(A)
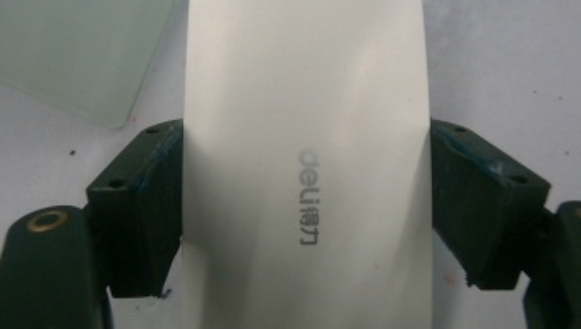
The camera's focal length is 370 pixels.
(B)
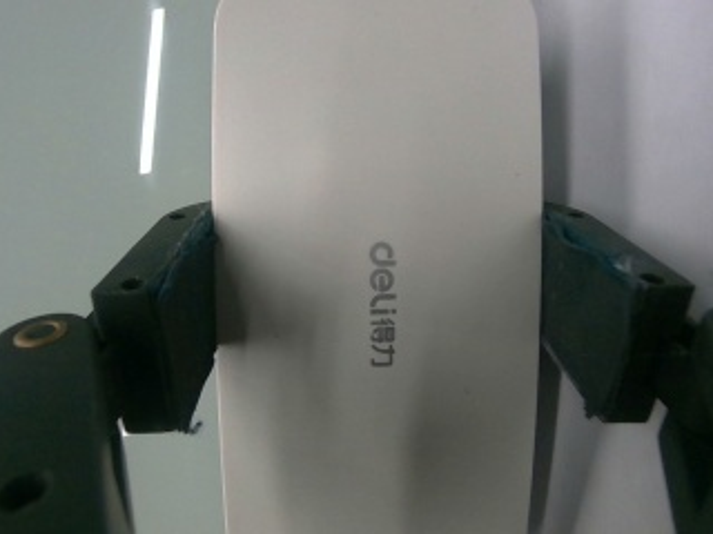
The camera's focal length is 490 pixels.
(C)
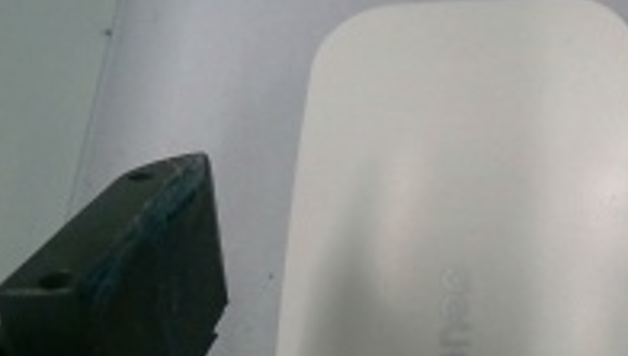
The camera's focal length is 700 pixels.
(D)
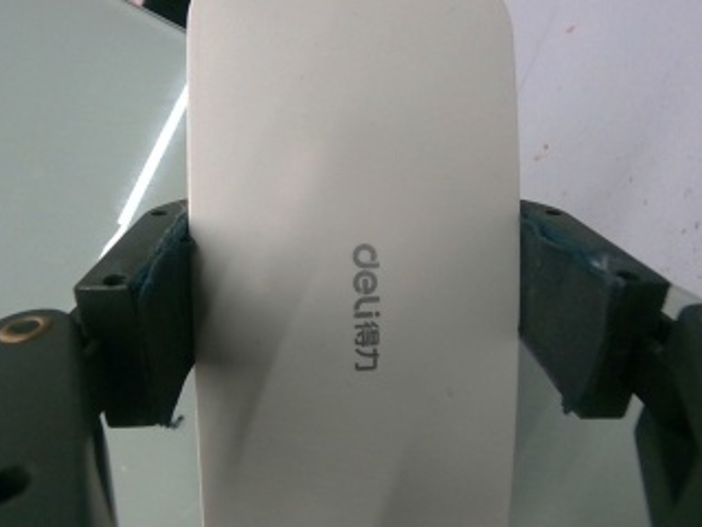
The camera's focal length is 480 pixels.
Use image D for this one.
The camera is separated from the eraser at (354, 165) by 93 mm.
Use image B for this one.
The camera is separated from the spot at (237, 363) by 96 mm.
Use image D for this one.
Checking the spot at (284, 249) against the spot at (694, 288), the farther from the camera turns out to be the spot at (694, 288).
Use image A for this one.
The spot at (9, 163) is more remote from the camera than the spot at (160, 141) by 68 mm.
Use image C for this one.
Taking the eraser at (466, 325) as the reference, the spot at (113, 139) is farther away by 73 mm.
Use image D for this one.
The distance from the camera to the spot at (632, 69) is 220 mm.
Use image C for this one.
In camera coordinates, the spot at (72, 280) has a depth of 76 mm.
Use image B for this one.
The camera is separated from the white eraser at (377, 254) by 95 mm.
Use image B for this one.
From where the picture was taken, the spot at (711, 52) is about 85 mm away.
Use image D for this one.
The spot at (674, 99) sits 199 mm from the camera.
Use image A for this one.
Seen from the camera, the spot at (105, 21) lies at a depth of 142 mm.
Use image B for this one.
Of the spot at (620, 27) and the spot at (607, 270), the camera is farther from the spot at (620, 27).
